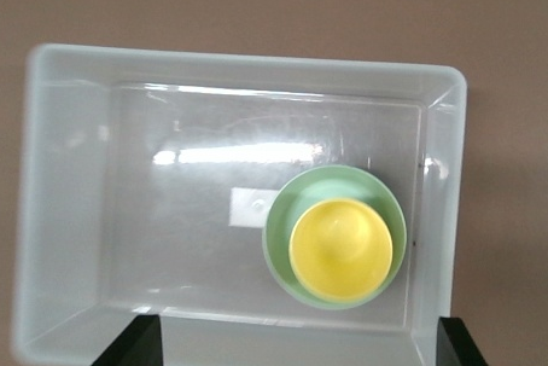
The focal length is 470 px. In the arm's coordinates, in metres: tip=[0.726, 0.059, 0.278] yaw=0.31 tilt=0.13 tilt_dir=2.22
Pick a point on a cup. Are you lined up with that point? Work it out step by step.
Cup: pixel (340, 248)
Going straight down, the gripper lands at: (327, 256)
Gap right in the image ≈ 0.010 m
Gap up in the image ≈ 0.006 m
Image right, in the arm's axes = (cos(yaw), sin(yaw)) = (cos(0.31), sin(0.31)) = (0.952, 0.305)
Image up, in the arm's axes = (-sin(yaw), cos(yaw)) = (-0.305, 0.952)
Move = gap right * image right + gap up * image up = 0.010 * (0.952, 0.305) + 0.006 * (-0.305, 0.952) = (0.008, 0.009) m
New position = tip + move = (0.726, 0.059) + (0.008, 0.009) = (0.734, 0.068) m
Length of the move = sqrt(0.008^2 + 0.009^2) = 0.012 m
Lined up (within 0.02 m)? 0.012 < 0.02, so yes
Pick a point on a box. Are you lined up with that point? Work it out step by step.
Box: pixel (120, 199)
Going straight down, the gripper lands at: (327, 256)
Gap right in the image ≈ -0.198 m
Gap up in the image ≈ 0.044 m
Image right, in the arm's axes = (cos(yaw), sin(yaw)) = (cos(0.31), sin(0.31)) = (0.952, 0.305)
Image up, in the arm's axes = (-sin(yaw), cos(yaw)) = (-0.305, 0.952)
Move = gap right * image right + gap up * image up = -0.198 * (0.952, 0.305) + 0.044 * (-0.305, 0.952) = (-0.202, -0.019) m
New position = tip + move = (0.726, 0.059) + (-0.202, -0.019) = (0.524, 0.040) m
Length of the move = sqrt((-0.202)^2 + (-0.019)^2) = 0.203 m
Lined up (within 0.02 m)? 0.203 >= 0.02, so no
